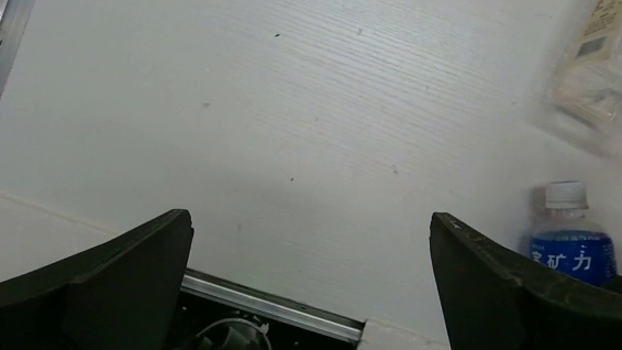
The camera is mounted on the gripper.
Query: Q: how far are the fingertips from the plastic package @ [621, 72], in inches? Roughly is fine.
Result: around 12 inches
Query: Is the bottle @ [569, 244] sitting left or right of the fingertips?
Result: right
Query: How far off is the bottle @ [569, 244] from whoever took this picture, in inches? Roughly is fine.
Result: around 13 inches
